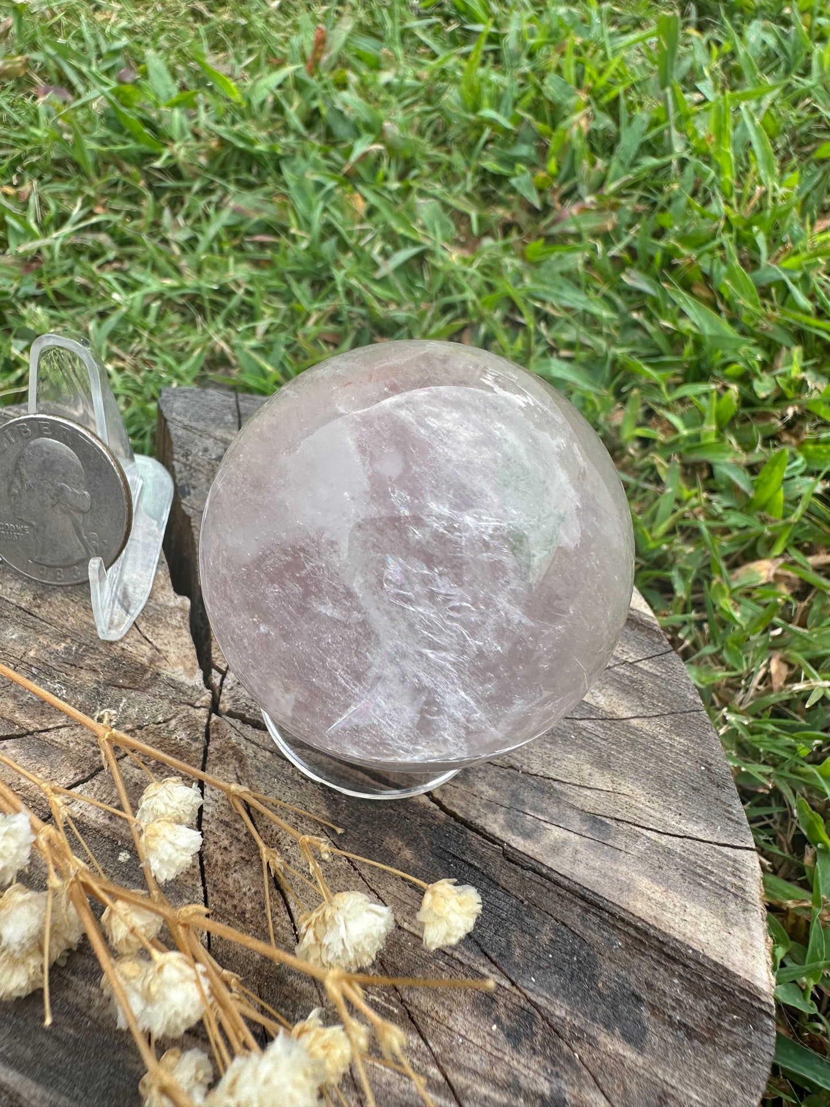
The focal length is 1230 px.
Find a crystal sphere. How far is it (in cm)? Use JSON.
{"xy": [415, 557], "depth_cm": 16.5}
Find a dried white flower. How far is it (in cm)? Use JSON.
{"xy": [162, 992], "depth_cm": 15.1}
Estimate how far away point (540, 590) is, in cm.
16.7
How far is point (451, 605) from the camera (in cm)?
16.6
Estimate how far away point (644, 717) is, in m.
0.211
